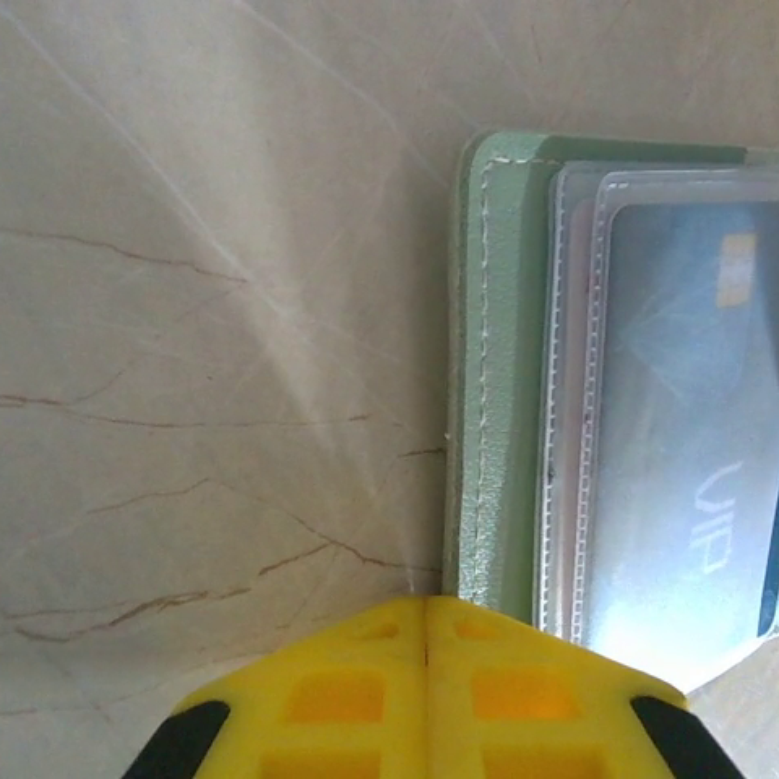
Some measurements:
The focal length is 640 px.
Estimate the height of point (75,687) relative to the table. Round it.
0 inches
